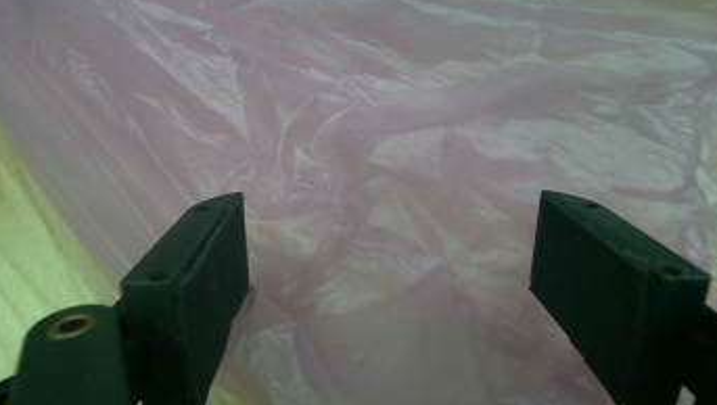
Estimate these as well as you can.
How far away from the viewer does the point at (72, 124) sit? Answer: 13.4 centimetres
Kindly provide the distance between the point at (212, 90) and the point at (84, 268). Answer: 6.2 centimetres
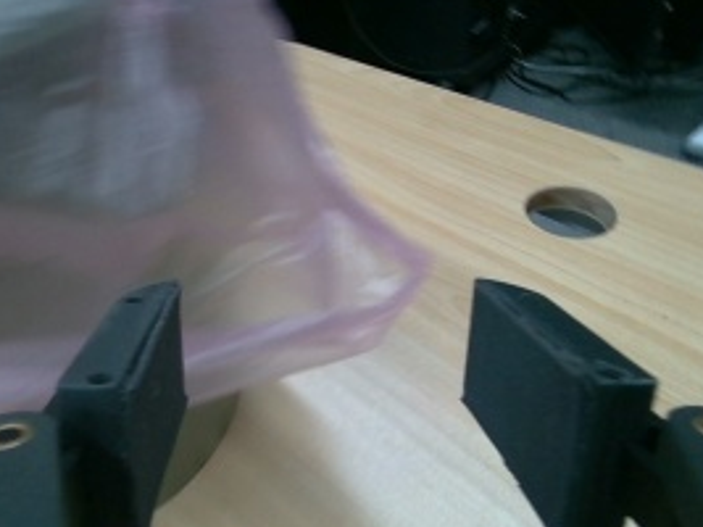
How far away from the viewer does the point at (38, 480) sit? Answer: 5.4 centimetres
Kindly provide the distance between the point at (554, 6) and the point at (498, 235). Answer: 186.7 centimetres
